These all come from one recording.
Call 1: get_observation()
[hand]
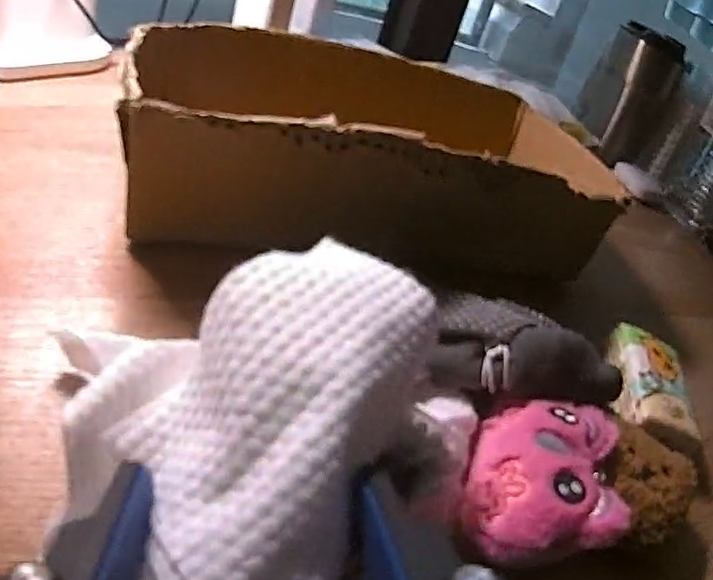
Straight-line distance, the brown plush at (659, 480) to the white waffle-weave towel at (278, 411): 161 mm.
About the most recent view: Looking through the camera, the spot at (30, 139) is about 253 mm away.
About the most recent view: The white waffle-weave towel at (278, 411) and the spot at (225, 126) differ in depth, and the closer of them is the white waffle-weave towel at (278, 411).
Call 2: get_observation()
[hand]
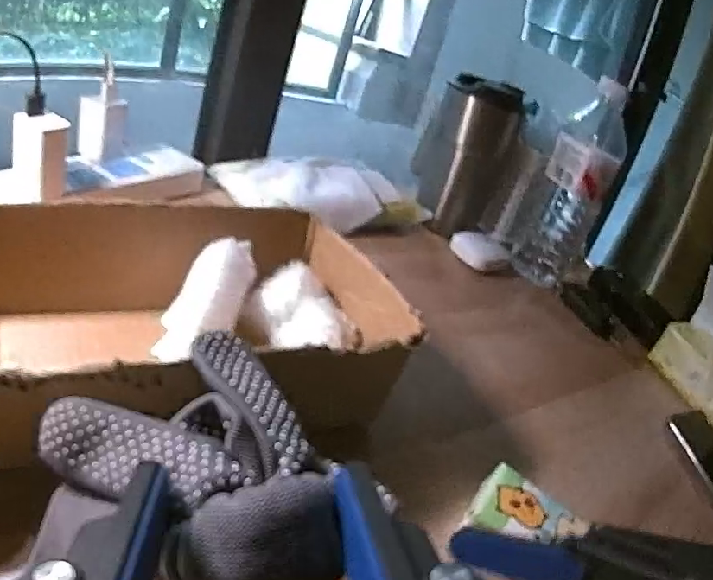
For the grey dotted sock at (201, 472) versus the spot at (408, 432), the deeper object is the spot at (408, 432).
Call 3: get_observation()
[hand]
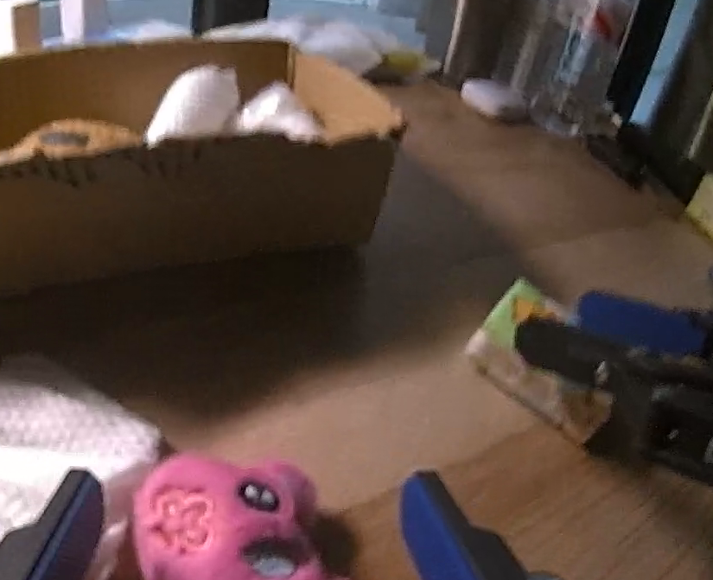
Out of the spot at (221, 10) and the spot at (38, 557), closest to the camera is the spot at (38, 557).
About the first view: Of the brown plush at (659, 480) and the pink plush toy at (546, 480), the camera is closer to the pink plush toy.
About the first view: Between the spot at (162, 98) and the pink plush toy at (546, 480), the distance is 275 mm.
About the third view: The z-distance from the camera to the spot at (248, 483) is 130 mm.
